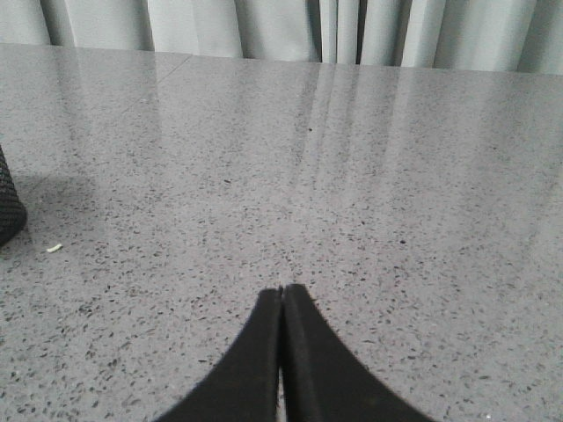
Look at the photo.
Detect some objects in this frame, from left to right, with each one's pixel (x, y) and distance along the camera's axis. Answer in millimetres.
- black mesh container: [12, 213], 242 mm
- white curtain: [501, 35], 593 mm

